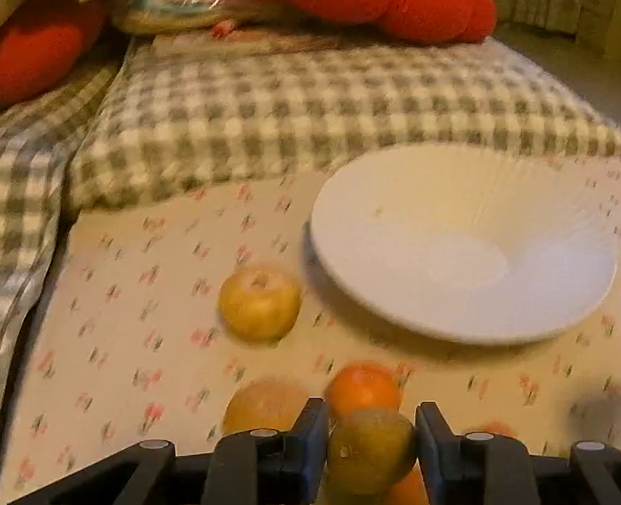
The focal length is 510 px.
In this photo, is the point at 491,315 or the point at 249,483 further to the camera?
the point at 491,315

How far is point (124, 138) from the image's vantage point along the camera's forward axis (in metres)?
0.418

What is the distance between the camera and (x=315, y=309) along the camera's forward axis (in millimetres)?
335

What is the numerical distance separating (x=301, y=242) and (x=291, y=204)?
0.145ft

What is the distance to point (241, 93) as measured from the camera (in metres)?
0.451

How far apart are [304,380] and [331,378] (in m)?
0.016

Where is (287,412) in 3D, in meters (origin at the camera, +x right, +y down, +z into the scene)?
(-0.012, 0.076, 0.234)

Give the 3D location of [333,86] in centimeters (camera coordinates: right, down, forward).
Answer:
(1.9, -16.0, 46.7)

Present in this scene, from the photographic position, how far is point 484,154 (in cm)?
40.4

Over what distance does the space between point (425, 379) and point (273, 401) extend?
0.328 feet

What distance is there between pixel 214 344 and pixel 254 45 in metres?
0.379

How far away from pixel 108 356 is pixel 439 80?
15.61 inches

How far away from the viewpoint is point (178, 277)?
1.188ft

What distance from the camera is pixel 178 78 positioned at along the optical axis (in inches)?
19.08

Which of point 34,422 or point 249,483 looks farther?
point 34,422

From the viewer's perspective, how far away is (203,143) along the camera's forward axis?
43.0 centimetres

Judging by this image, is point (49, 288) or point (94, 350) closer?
point (94, 350)

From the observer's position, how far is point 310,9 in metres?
0.514

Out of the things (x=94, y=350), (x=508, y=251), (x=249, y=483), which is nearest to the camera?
(x=249, y=483)

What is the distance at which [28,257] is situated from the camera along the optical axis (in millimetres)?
339

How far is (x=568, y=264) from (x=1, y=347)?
15.09 inches

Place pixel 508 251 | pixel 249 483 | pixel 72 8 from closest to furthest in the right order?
pixel 249 483, pixel 508 251, pixel 72 8

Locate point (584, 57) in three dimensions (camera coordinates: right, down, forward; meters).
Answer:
(1.247, -0.949, 1.985)
